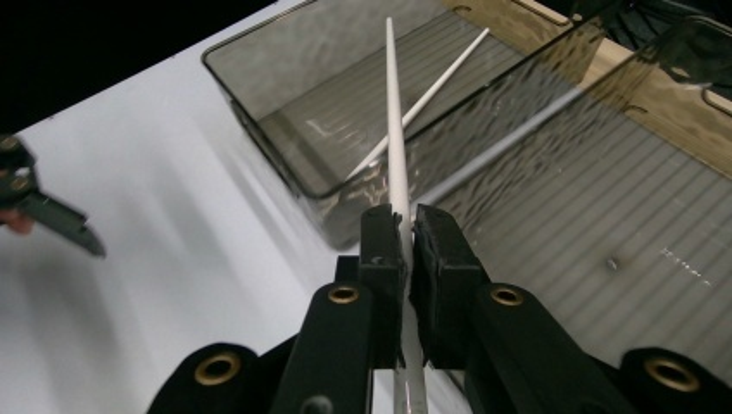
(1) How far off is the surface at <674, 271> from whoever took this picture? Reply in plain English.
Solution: The surface at <674, 271> lies at roughly 0.230 meters from the camera.
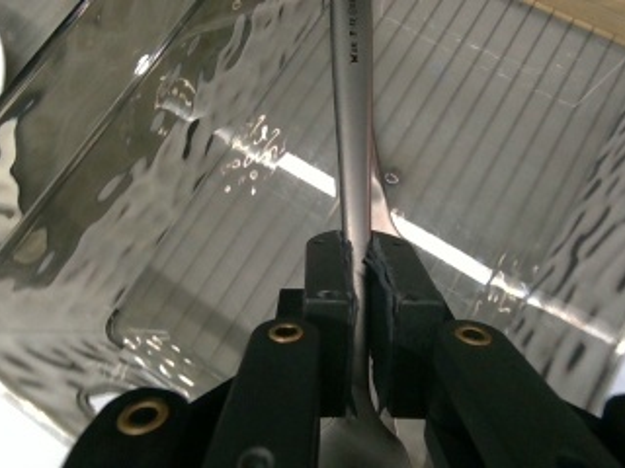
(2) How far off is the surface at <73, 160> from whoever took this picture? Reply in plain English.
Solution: The surface at <73, 160> lies at roughly 0.123 meters from the camera.
